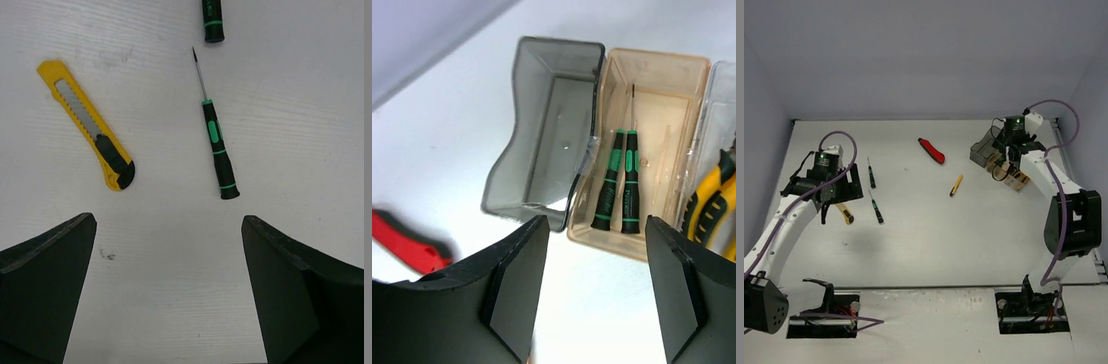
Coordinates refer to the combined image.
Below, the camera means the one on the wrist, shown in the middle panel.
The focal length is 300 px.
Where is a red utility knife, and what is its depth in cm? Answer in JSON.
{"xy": [405, 239], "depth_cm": 32.9}
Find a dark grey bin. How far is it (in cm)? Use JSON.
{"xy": [518, 151], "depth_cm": 29.0}
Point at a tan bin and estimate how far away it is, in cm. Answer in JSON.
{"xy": [658, 58], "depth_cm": 23.4}
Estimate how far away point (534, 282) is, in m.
0.119
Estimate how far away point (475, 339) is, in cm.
6.5
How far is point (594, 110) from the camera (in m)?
0.253
